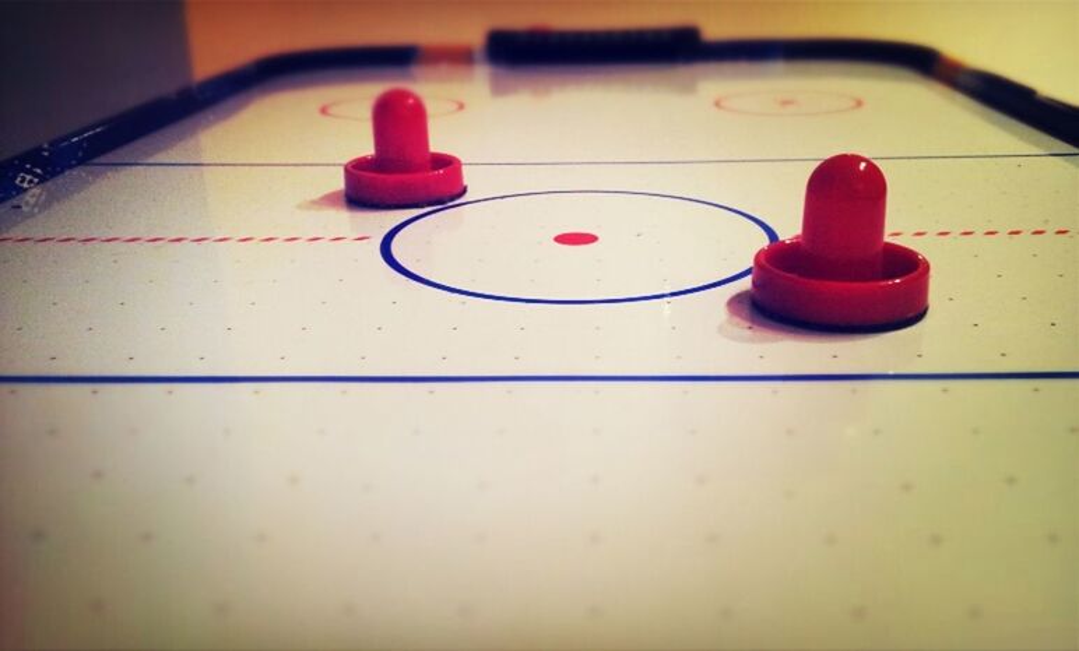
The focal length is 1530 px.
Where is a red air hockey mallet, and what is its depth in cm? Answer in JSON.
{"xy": [843, 259], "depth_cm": 74.2}
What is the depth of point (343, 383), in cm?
68.1
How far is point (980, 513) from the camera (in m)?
0.593
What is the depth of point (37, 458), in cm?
63.3
